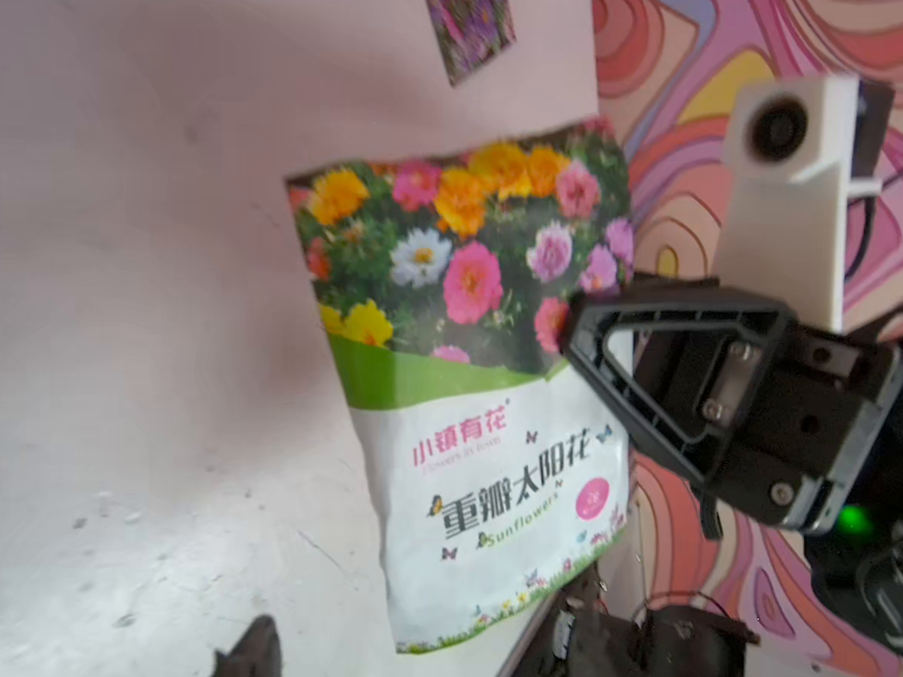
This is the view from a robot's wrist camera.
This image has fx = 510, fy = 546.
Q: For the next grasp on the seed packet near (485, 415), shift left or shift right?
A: Hmm, right.
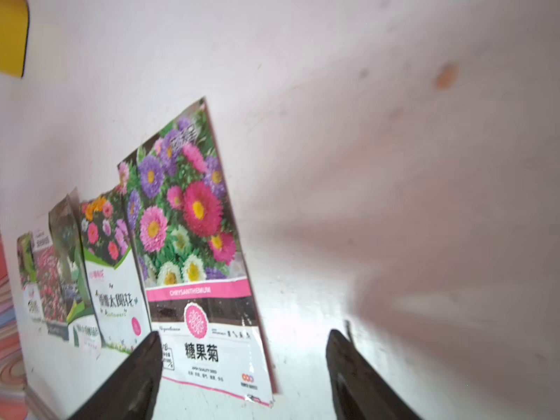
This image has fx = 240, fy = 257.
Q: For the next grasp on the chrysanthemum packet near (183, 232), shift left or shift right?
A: Hmm, left.
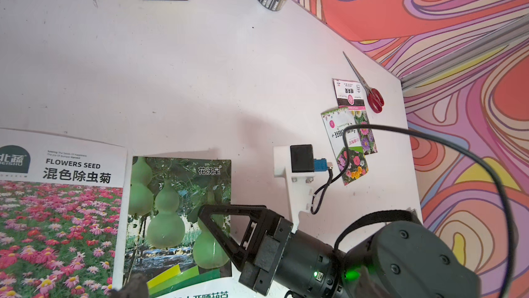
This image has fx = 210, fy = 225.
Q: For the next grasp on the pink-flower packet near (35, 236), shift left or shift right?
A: Hmm, left.
